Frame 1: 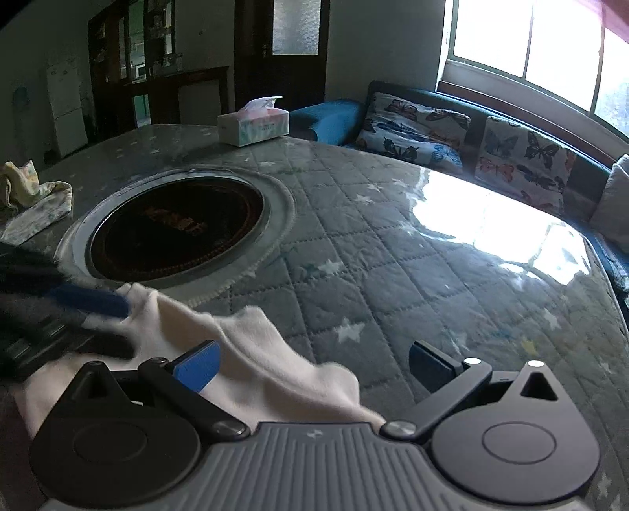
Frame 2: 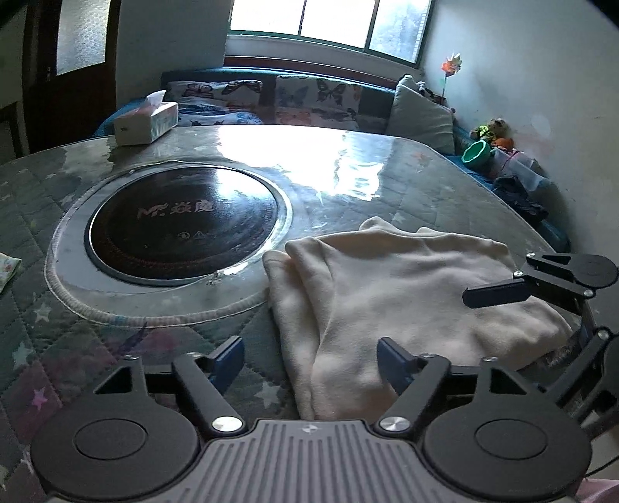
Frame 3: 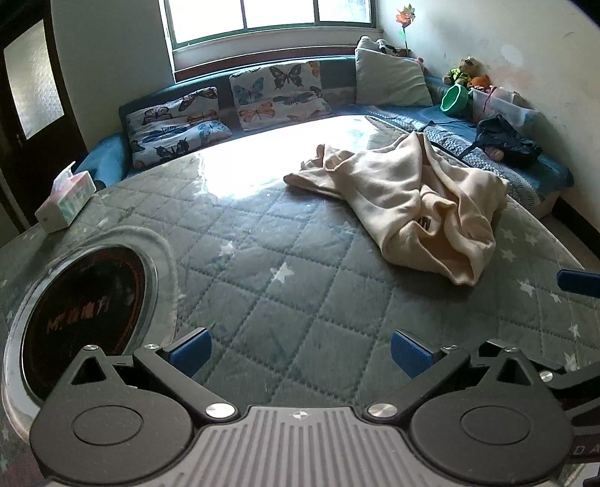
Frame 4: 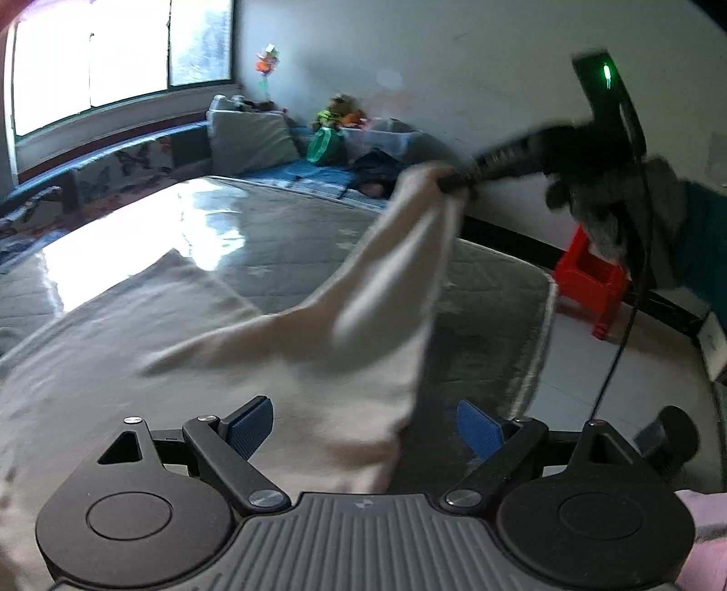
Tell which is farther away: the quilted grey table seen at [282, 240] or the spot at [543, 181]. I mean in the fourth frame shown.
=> The spot at [543, 181].
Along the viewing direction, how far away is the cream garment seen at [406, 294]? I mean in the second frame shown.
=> 21.9 centimetres.
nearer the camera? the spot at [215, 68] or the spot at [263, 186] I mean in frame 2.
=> The spot at [263, 186].
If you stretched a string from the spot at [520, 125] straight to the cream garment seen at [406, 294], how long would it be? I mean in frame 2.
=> 236.4 centimetres.
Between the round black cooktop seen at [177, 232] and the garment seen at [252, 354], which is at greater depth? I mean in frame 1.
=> The round black cooktop.
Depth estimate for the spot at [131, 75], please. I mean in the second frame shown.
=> 131.9 centimetres.
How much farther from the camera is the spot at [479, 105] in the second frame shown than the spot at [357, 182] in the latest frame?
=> 40.3 centimetres.
